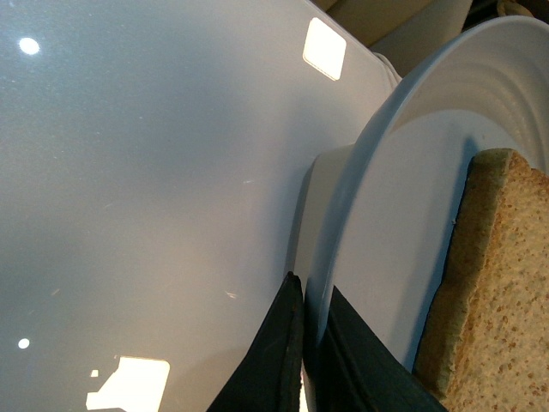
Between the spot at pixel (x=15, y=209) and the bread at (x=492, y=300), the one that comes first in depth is the bread at (x=492, y=300).
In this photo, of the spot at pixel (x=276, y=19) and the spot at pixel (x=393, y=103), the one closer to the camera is the spot at pixel (x=393, y=103).
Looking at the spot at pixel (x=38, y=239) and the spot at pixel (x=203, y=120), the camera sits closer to the spot at pixel (x=38, y=239).
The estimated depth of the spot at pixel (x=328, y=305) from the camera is 82 mm.
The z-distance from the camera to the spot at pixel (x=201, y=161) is 423 mm.
